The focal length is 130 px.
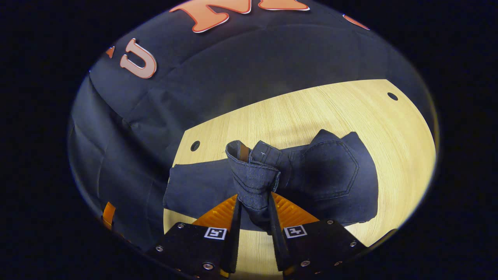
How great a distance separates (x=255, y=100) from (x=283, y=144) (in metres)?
0.28

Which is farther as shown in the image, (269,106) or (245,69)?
(269,106)

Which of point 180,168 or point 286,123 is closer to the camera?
point 286,123

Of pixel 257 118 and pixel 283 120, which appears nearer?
pixel 283 120

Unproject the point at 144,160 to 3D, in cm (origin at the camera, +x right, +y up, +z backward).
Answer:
(-78.9, -14.6, -67.8)

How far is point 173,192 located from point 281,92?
2.032ft

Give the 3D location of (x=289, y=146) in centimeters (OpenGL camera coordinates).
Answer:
(10.2, -0.8, -31.2)

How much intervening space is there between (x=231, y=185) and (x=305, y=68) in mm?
483

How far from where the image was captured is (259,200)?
0.395 feet

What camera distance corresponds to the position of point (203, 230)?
0.200ft

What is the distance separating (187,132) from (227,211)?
0.66m

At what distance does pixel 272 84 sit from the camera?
0.41 m

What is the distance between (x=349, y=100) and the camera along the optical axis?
0.994 feet

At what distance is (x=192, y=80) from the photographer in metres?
0.39

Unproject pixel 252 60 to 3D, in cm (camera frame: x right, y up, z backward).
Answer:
(0.7, 30.1, -31.7)

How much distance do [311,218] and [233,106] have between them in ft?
1.76

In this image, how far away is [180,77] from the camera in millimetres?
370

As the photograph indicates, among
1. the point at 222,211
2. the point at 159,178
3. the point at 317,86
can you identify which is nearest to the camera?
the point at 222,211

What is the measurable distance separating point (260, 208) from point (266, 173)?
0.149 feet

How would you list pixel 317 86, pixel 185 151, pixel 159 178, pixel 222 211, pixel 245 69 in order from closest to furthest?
pixel 222 211 < pixel 245 69 < pixel 317 86 < pixel 185 151 < pixel 159 178

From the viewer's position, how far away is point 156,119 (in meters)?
0.58

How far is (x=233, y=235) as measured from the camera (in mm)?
65

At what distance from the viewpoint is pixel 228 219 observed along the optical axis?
0.280 feet
